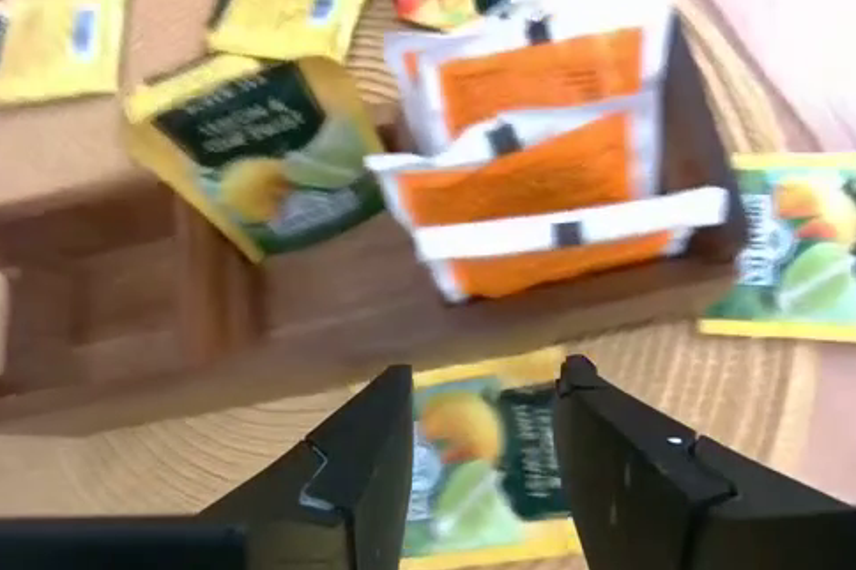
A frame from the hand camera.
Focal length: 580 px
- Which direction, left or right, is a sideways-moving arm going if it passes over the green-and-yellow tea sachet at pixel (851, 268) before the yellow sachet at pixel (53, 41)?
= left
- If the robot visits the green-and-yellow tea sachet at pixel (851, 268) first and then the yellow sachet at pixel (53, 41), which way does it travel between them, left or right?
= left
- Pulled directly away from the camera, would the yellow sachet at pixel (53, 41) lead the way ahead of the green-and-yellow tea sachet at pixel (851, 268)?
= yes
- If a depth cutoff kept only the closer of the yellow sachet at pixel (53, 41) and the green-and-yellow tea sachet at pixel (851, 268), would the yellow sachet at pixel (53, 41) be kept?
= no
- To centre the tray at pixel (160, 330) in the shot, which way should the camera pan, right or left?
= left
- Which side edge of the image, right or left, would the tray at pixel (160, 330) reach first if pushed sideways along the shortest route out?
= left
